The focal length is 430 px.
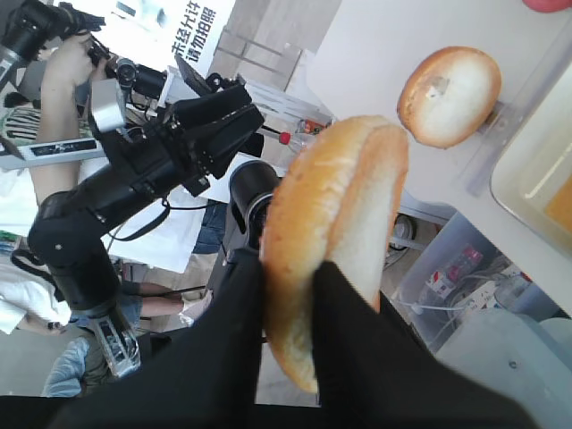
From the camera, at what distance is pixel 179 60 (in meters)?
1.25

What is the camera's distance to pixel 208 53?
2.75 meters

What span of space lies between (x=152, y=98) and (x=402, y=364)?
62.71 inches

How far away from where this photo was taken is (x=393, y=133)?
0.478ft

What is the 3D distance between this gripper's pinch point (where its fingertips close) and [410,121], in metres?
0.31

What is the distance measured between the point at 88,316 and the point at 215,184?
21.46 inches

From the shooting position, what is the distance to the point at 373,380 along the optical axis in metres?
0.06

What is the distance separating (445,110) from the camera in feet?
1.30

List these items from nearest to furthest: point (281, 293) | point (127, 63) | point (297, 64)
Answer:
point (281, 293) < point (127, 63) < point (297, 64)

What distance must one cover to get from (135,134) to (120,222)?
0.09m

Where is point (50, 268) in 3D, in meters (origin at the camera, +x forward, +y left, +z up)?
(0.448, 0.242, -0.069)

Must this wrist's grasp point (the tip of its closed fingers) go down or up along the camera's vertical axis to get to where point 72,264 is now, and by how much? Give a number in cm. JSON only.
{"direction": "down", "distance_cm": 4.0}

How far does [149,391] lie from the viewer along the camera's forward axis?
61 mm

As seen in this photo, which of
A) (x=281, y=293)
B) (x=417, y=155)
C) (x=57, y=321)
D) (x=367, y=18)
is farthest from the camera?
(x=57, y=321)

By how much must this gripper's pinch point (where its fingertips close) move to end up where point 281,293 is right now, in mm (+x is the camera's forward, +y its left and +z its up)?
(-4, 2, 0)

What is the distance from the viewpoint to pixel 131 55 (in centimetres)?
265.3

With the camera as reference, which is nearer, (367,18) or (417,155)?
(417,155)

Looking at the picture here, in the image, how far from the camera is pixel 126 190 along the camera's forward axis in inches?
16.28

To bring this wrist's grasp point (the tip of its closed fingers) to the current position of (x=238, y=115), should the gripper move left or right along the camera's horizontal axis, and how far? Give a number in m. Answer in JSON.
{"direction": "left", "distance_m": 0.046}

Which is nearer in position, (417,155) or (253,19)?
(417,155)

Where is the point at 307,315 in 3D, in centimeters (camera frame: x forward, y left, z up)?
(11.9, -0.5, -3.1)

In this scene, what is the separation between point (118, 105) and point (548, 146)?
0.36 m

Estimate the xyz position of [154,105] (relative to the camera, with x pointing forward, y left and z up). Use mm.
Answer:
(1560, 478, 340)

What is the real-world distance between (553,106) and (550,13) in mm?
98

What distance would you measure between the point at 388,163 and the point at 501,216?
0.28 meters

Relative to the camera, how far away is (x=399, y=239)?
1568 millimetres

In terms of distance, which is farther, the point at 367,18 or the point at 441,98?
the point at 367,18
